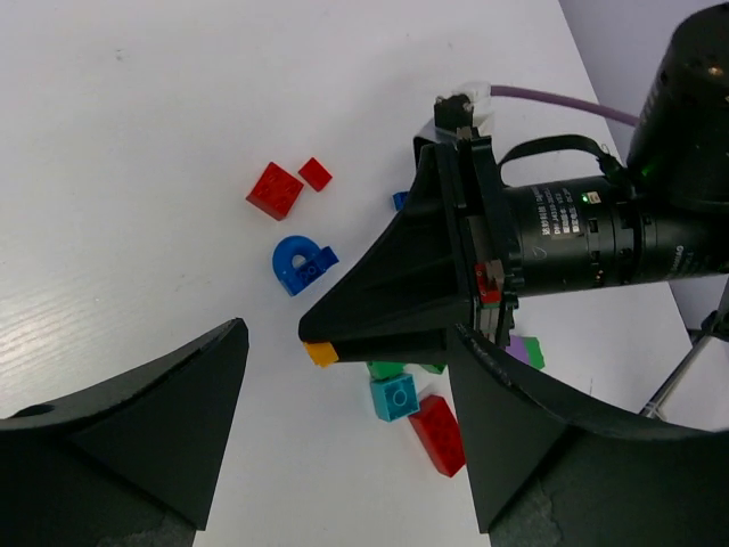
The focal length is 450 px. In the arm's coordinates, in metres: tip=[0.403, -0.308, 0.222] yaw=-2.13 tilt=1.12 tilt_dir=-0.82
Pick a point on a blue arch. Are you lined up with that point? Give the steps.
Blue arch: pixel (302, 262)
Where the gripper would land if lowered straight down: (227, 340)
Gap right in the picture ~ 0.053 m
Gap up in the picture ~ 0.063 m
Picture right, in the arm's axes = (cos(yaw), sin(yaw)) = (cos(-2.13), sin(-2.13)) = (-0.531, -0.848)
Picture up, in the arm's axes = (-sin(yaw), cos(yaw)) = (0.848, -0.531)
Move = gap right * picture right + gap up * picture up = 0.053 * (-0.531, -0.848) + 0.063 * (0.848, -0.531) = (0.025, -0.078) m
New position = tip + move = (0.403, -0.308) + (0.025, -0.078) = (0.428, -0.386) m
Distance to move = sqrt(0.025**2 + (-0.078)**2) = 0.082 m
Lined up (within 0.02 m)? 0.082 >= 0.02, so no
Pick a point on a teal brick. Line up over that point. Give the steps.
Teal brick: pixel (394, 397)
Where the gripper would land if lowered straight down: (227, 340)
Gap right in the picture ~ 0.134 m
Gap up in the picture ~ -0.044 m
Picture right, in the arm's axes = (cos(yaw), sin(yaw)) = (cos(-2.13), sin(-2.13)) = (-0.531, -0.848)
Picture up, in the arm's axes = (-sin(yaw), cos(yaw)) = (0.848, -0.531)
Move = gap right * picture right + gap up * picture up = 0.134 * (-0.531, -0.848) + (-0.044) * (0.848, -0.531) = (-0.108, -0.090) m
New position = tip + move = (0.403, -0.308) + (-0.108, -0.090) = (0.295, -0.398) m
Distance to move = sqrt((-0.108)**2 + (-0.090)**2) = 0.141 m
Lined up to begin with (within 0.02 m)? 0.141 >= 0.02, so no
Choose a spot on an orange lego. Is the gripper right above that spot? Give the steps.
Orange lego: pixel (321, 353)
Where the gripper would land if lowered straight down: (227, 340)
Gap right in the picture ~ 0.017 m
Gap up in the picture ~ -0.009 m
Picture right, in the arm's axes = (cos(yaw), sin(yaw)) = (cos(-2.13), sin(-2.13)) = (-0.531, -0.848)
Picture up, in the arm's axes = (-sin(yaw), cos(yaw)) = (0.848, -0.531)
Move = gap right * picture right + gap up * picture up = 0.017 * (-0.531, -0.848) + (-0.009) * (0.848, -0.531) = (-0.017, -0.010) m
New position = tip + move = (0.403, -0.308) + (-0.017, -0.010) = (0.386, -0.318) m
Distance to move = sqrt((-0.017)**2 + (-0.010)**2) = 0.01972 m
Lined up (within 0.02 m)? 0.01972 < 0.02, so yes
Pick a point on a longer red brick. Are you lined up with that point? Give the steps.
Longer red brick: pixel (439, 433)
Where the gripper would land if lowered straight down: (227, 340)
Gap right in the picture ~ 0.180 m
Gap up in the picture ~ -0.077 m
Picture right, in the arm's axes = (cos(yaw), sin(yaw)) = (cos(-2.13), sin(-2.13)) = (-0.531, -0.848)
Picture up, in the arm's axes = (-sin(yaw), cos(yaw)) = (0.848, -0.531)
Move = gap right * picture right + gap up * picture up = 0.180 * (-0.531, -0.848) + (-0.077) * (0.848, -0.531) = (-0.161, -0.112) m
New position = tip + move = (0.403, -0.308) + (-0.161, -0.112) = (0.242, -0.420) m
Distance to move = sqrt((-0.161)**2 + (-0.112)**2) = 0.196 m
Lined up (within 0.02 m)? 0.196 >= 0.02, so no
